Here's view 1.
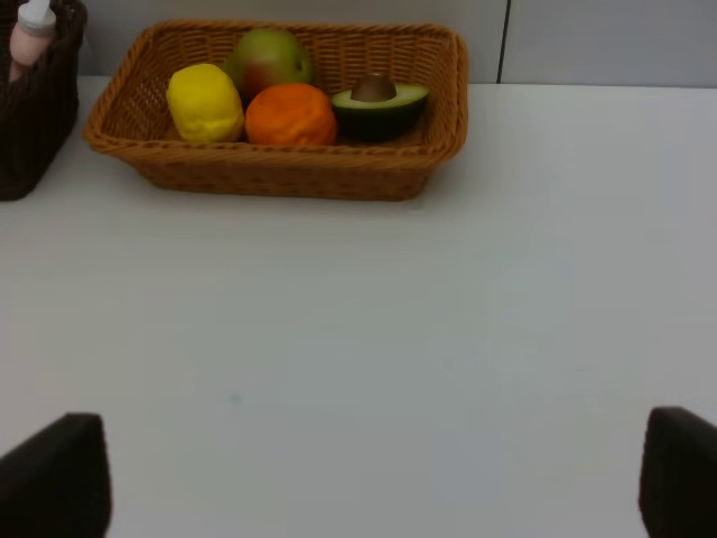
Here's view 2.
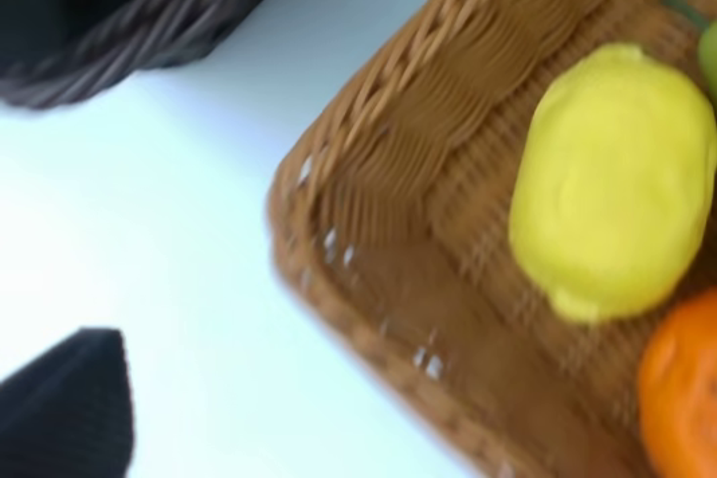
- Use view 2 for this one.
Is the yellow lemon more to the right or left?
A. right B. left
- A.
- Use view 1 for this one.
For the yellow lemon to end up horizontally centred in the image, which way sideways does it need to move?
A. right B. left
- A.
